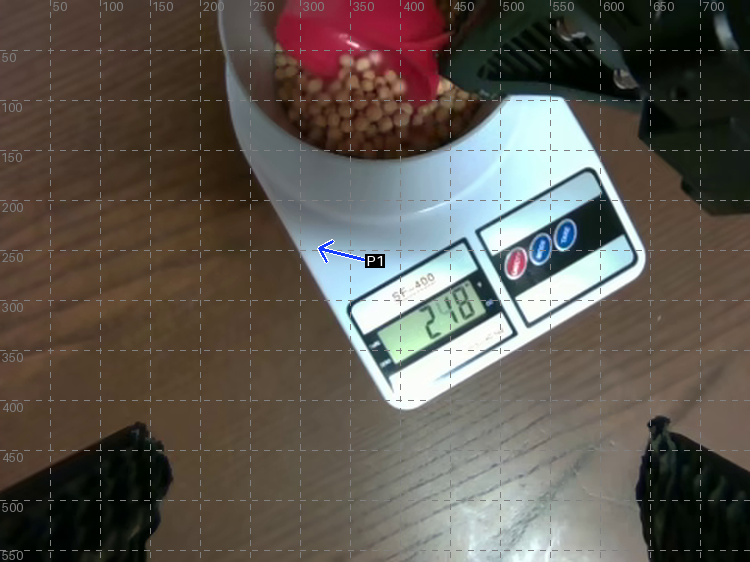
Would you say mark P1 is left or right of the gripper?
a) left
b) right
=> a
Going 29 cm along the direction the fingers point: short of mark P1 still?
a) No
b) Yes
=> a
